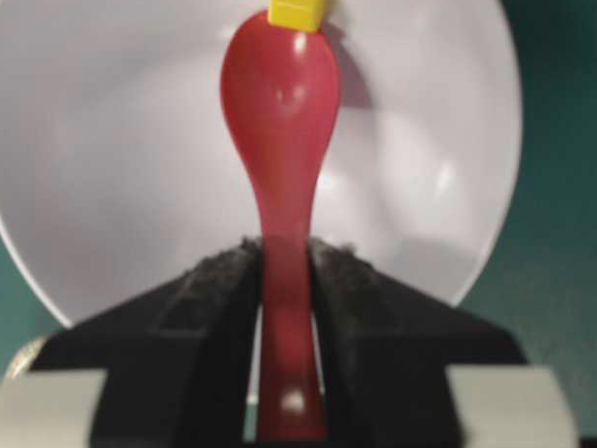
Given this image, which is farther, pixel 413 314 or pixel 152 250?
pixel 152 250

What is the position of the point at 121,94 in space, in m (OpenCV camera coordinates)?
(-0.058, -0.043, 0.209)

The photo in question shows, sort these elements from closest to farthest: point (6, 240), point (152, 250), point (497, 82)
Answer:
point (497, 82), point (6, 240), point (152, 250)

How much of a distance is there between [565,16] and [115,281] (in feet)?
0.57

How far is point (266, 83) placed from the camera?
0.18m

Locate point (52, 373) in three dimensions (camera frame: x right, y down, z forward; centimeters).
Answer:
(-3.0, 1.8, 7.6)

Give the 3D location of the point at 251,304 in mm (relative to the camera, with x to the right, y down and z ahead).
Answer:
(-9, 16, 126)

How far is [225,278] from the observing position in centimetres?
11.6

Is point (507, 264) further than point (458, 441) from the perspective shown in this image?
Yes

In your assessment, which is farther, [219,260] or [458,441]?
[219,260]

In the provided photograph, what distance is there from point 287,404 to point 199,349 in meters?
0.05

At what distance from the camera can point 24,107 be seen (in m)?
0.19

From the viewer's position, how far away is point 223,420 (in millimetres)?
104

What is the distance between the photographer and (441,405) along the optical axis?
2.77 inches

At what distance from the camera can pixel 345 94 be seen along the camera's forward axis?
0.685 feet

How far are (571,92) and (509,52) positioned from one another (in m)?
0.08

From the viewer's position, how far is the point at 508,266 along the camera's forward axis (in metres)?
0.23

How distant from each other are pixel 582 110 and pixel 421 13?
0.08 metres

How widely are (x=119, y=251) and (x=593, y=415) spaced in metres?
0.18

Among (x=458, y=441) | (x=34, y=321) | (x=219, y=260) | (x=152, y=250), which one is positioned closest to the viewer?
(x=458, y=441)

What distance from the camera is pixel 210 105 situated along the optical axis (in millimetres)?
221

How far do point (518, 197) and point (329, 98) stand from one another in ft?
0.30

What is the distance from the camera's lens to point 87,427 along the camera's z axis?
0.07m
